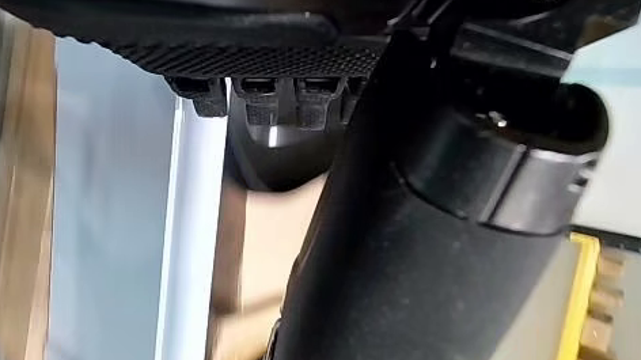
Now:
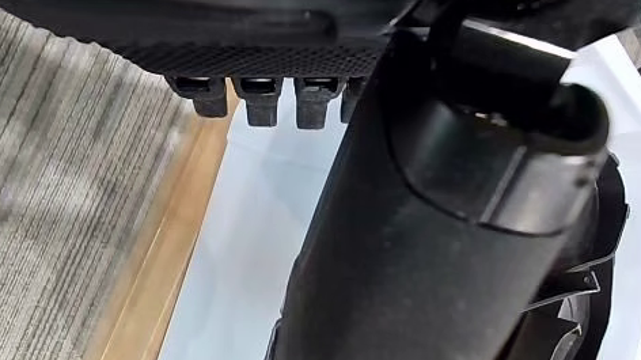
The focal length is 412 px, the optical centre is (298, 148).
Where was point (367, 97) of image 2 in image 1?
on the gripper
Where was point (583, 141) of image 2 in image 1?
on the gripper
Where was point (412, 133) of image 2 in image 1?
on the gripper
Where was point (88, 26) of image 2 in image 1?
on the gripper
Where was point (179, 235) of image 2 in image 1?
[39, 172]
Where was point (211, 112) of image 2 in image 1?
on the gripper
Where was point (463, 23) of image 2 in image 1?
on the gripper
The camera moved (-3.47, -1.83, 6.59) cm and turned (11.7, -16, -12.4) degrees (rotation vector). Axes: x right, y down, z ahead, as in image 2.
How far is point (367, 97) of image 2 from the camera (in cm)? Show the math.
Match in image 1: it moves with the camera, so can't triangulate
Depth by eye ≈ 6.3 cm
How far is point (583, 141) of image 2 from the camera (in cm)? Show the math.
Match in image 1: it moves with the camera, so can't triangulate
Depth by eye ≈ 5.3 cm
